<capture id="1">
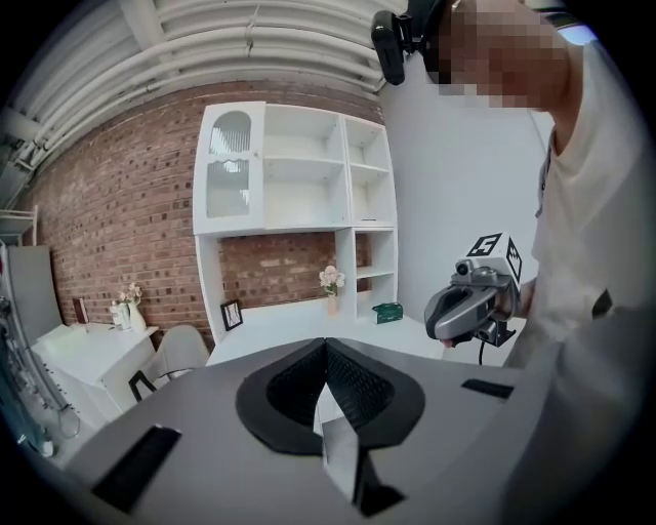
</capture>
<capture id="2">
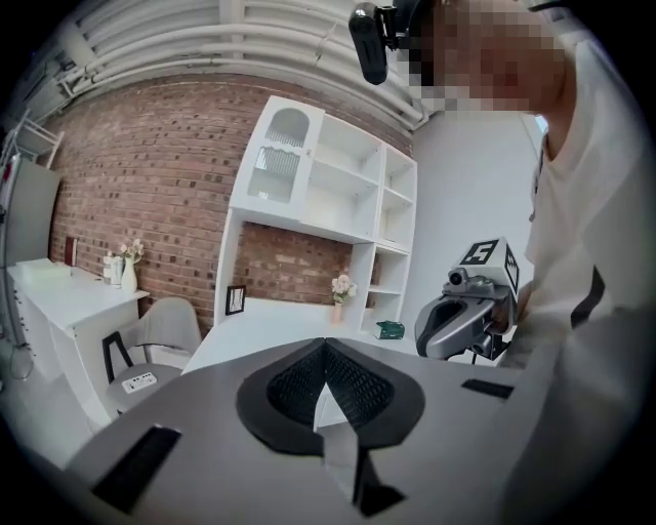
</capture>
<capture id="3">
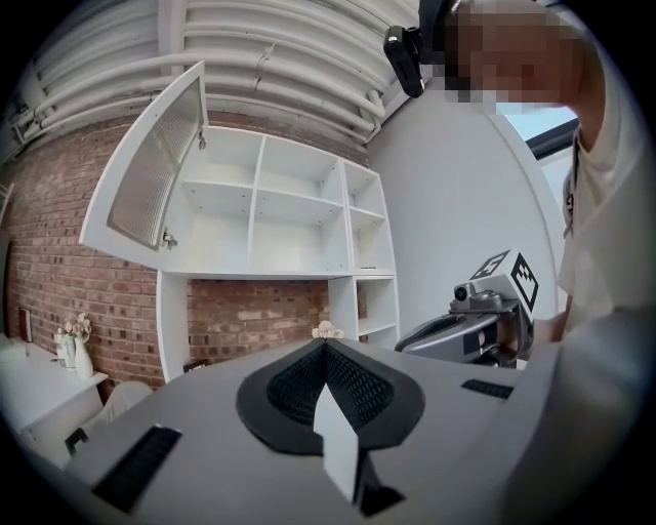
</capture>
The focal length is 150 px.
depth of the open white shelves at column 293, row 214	74.4 centimetres
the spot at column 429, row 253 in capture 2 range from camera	103.6 centimetres
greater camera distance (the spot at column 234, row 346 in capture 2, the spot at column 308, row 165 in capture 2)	The spot at column 308, row 165 in capture 2
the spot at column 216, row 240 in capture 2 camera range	79.7 centimetres
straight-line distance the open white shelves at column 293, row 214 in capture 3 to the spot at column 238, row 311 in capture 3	55.1 centimetres
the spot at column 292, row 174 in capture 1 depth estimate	76.9 centimetres
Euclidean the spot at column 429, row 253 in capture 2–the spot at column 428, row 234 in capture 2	15.7 centimetres
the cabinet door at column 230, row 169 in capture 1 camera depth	52.9 centimetres
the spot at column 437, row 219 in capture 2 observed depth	100.3 centimetres
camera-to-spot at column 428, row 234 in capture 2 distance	106.2 centimetres
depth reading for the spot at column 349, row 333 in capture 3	64.8 centimetres
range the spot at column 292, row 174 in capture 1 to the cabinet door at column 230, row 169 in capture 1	33.8 centimetres
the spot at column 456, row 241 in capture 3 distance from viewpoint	73.3 centimetres
